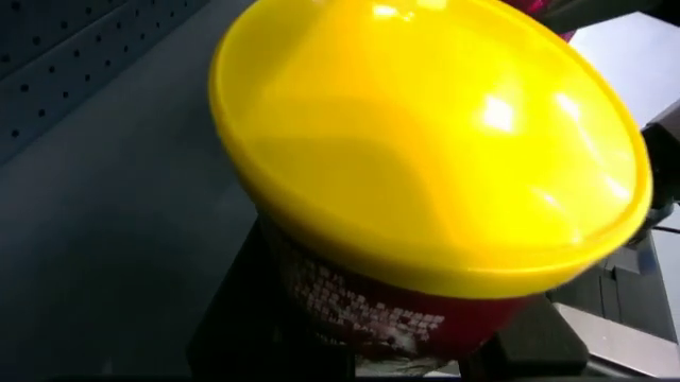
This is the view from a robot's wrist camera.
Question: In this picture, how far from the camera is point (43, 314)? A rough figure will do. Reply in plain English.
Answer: The scene depth at point (43, 314) is 20 cm.

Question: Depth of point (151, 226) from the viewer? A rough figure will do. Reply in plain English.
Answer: The scene depth at point (151, 226) is 24 cm.

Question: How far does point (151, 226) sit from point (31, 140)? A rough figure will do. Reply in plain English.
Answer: Measured point to point, point (31, 140) and point (151, 226) are 12 cm apart.

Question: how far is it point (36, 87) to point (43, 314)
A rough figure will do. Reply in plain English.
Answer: The straight-line distance between point (36, 87) and point (43, 314) is 17 cm.

